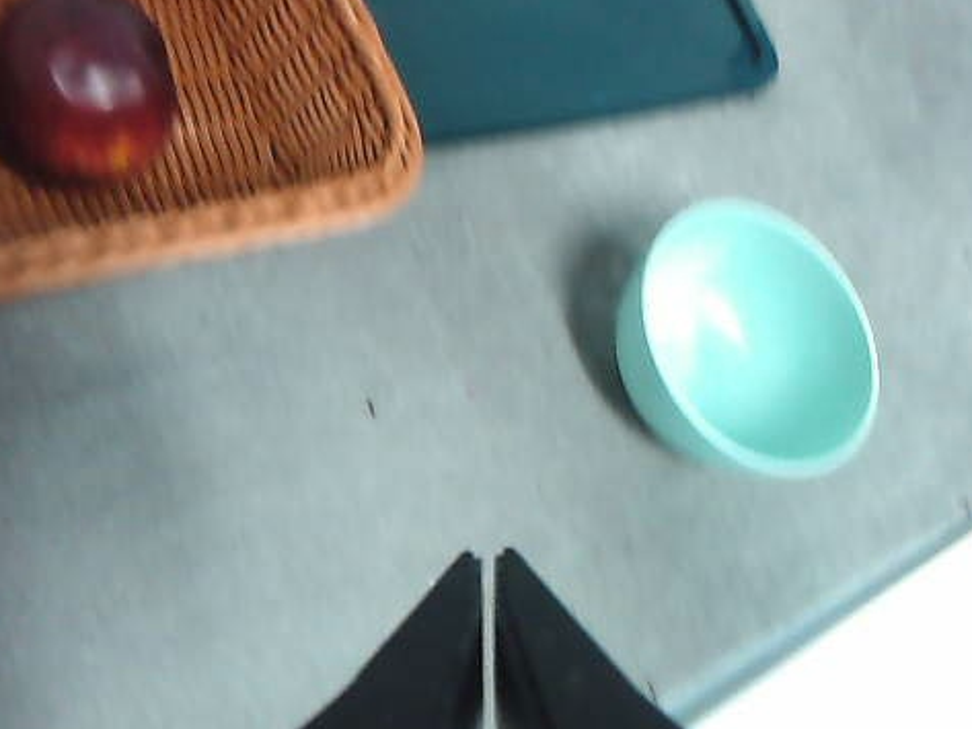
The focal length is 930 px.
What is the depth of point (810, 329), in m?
0.435
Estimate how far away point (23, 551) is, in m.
0.294
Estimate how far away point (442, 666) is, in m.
0.091
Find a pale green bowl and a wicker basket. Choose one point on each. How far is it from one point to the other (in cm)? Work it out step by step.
Pale green bowl: pixel (746, 352), depth ≈ 45.7 cm
Wicker basket: pixel (294, 142), depth ≈ 36.3 cm
Offset across the image ≈ 21.7 cm
Depth offset = 45.7 - 36.3 = 9.4 cm
Straight-line distance = sqrt(offset across the image^2 + depth offset^2) = sqrt(21.7^2 + 9.4^2) = 23.6 cm
